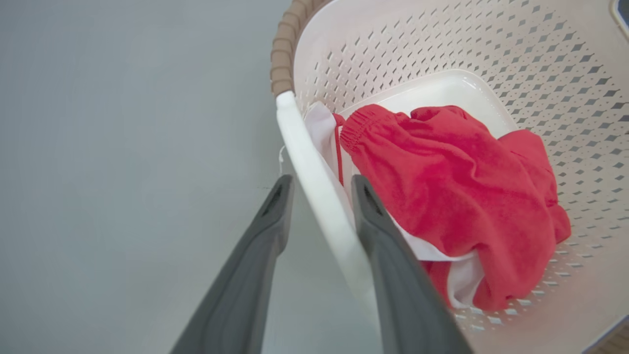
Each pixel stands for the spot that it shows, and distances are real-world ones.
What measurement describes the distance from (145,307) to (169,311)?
2.1 centimetres

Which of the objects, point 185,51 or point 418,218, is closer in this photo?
point 418,218

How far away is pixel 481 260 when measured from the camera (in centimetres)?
12.9

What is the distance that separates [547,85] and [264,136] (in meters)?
0.281

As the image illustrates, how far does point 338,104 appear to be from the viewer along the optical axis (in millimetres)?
227

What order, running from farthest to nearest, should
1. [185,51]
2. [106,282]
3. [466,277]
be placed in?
[185,51] → [106,282] → [466,277]

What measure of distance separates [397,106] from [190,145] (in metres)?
0.216

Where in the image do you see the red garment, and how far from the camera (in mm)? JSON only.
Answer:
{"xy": [467, 186], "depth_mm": 138}

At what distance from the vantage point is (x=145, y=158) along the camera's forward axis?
0.743 ft

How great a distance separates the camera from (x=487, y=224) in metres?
0.127

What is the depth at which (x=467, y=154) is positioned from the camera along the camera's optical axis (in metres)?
0.142

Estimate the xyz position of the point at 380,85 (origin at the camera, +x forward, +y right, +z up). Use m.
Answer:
(0.244, 0.068, 0.085)

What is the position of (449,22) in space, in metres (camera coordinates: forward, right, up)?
(0.214, 0.123, 0.133)

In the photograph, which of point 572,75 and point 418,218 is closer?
point 418,218

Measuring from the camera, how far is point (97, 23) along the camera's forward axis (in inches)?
9.83

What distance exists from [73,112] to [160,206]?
13.3 cm

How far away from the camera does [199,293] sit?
207mm

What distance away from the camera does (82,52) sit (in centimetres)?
24.1

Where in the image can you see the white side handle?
(315, 186)
